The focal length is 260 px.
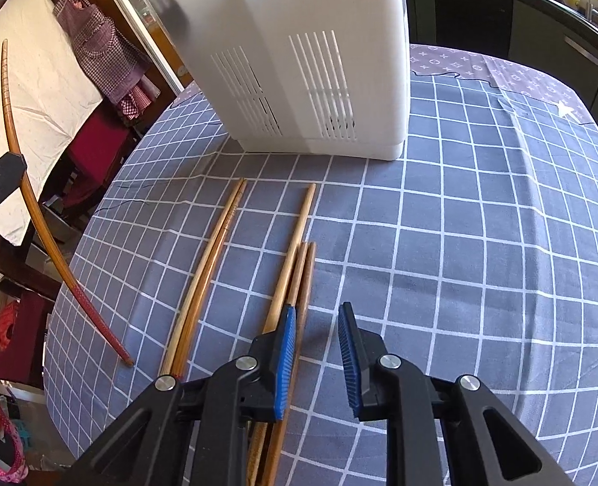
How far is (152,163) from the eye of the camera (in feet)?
0.88

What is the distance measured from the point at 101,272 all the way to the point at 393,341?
267 millimetres

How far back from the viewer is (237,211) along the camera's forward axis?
186 millimetres

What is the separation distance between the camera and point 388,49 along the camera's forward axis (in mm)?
93

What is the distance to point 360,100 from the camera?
0.419 ft

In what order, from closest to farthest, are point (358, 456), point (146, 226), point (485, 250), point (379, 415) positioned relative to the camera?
point (379, 415)
point (358, 456)
point (485, 250)
point (146, 226)

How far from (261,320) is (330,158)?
0.12 m

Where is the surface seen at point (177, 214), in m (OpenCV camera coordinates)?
(-0.104, -0.025, 0.207)

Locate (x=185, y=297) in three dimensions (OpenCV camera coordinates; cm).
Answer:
(-7.8, 3.7, 16.6)

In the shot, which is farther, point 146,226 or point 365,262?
point 146,226

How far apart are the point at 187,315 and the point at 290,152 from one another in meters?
0.14

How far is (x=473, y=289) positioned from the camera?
0.378 feet

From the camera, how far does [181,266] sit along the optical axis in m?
0.18

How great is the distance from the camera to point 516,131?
0.15 metres

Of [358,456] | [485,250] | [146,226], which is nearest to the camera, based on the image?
[358,456]

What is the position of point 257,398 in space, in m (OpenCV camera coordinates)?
(-0.012, 0.045, 0.066)

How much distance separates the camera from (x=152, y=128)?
322 mm

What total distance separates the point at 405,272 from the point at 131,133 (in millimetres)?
1581

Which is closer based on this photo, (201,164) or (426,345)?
(426,345)

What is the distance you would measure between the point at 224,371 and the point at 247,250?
102 mm

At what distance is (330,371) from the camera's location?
120 millimetres

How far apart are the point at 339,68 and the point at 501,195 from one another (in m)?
0.13

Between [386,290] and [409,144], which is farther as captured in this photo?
[409,144]
